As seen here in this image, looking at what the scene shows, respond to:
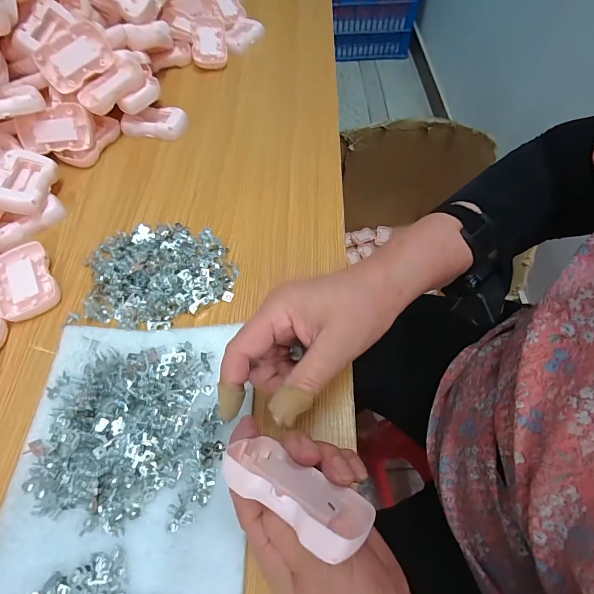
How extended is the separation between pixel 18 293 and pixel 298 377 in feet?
1.068

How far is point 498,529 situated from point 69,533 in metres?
0.343

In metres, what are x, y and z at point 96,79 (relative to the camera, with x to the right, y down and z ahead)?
(-0.268, -0.291, 0.469)

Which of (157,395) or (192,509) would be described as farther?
(157,395)

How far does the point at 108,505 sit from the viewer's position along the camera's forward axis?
10.20 inches

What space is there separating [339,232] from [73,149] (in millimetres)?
370

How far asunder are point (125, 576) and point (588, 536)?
11.97 inches

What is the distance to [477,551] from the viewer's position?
311 mm

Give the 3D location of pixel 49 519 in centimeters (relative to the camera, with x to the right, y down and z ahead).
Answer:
(-18.4, 16.6, 26.1)

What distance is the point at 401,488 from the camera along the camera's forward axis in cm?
98.7

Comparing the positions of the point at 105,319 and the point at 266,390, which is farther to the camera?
the point at 105,319

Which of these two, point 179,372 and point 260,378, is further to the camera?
point 179,372

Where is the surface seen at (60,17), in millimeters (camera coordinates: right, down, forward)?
(-321, -379, 474)

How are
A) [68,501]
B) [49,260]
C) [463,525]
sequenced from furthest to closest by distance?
[49,260], [463,525], [68,501]

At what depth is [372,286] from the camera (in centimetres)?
23.2

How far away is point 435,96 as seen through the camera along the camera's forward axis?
5.429 ft

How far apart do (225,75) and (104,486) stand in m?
0.613

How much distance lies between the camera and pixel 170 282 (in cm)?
35.4

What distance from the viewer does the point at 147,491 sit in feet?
0.867

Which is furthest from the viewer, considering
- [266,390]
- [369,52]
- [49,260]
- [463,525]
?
[369,52]

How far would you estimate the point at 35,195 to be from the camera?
0.398m

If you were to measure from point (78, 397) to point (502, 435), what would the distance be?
362mm

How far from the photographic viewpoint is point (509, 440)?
28.9 centimetres
